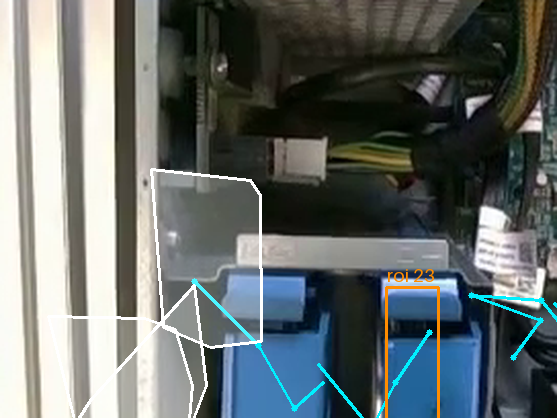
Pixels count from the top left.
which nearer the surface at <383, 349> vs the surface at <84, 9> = surface at <383, 349>
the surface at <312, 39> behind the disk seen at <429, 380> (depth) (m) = 0.061
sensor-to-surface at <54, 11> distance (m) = 0.336
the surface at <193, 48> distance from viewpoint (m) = 0.187
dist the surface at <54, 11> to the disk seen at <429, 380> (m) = 0.236
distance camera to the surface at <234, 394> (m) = 0.174
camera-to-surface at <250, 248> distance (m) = 0.173
